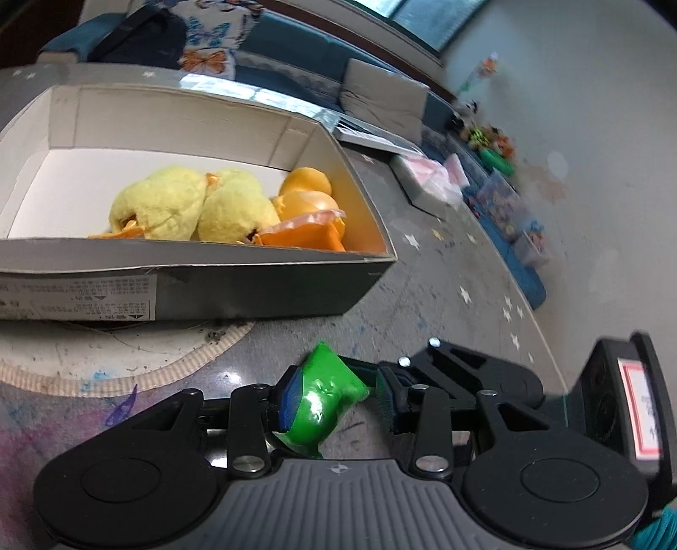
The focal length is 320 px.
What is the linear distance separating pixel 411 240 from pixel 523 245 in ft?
5.26

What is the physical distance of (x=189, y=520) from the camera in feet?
0.13

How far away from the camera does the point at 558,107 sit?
4.856 ft

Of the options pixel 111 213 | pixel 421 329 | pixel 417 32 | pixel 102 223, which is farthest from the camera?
pixel 417 32

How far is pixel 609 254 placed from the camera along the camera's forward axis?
1.36m

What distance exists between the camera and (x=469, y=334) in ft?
1.12

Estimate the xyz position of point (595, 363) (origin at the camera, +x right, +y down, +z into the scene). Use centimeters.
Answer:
(13.1, 3.4, 12.0)

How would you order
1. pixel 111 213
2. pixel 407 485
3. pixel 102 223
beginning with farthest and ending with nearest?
pixel 102 223, pixel 111 213, pixel 407 485

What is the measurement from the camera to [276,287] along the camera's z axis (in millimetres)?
174

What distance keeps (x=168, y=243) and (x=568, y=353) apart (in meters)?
2.15

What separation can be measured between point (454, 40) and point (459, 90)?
631mm

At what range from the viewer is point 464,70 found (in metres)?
2.04

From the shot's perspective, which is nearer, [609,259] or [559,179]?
[609,259]

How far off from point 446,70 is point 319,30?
1.41 metres

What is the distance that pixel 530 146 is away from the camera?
172.7cm

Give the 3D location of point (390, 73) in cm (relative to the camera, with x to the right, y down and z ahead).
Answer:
(30.4, -136.2, 154.3)

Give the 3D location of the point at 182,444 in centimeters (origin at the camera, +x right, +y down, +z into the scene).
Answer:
(-3.8, 3.5, 6.2)

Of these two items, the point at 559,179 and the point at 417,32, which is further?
the point at 417,32

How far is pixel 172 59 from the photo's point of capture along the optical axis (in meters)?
0.84

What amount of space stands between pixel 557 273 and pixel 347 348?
1.99 m

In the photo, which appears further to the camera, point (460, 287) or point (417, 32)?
point (417, 32)

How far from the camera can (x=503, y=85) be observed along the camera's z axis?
1.78m

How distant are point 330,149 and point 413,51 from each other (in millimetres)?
2746
